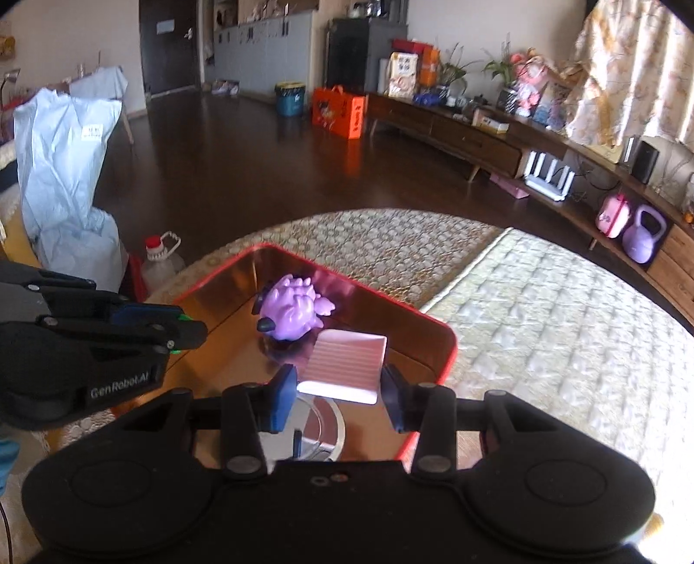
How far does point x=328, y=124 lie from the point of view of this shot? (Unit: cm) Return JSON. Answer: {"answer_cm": 213.0}
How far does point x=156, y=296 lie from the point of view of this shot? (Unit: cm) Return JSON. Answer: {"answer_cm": 30.3}
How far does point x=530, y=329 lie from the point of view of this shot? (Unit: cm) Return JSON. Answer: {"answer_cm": 29.2}
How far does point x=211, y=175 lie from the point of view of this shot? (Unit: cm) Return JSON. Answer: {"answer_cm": 160.6}
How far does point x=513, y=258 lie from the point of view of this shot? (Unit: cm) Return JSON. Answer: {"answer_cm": 37.4}
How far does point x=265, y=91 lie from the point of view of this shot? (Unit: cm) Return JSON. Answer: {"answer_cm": 281.4}
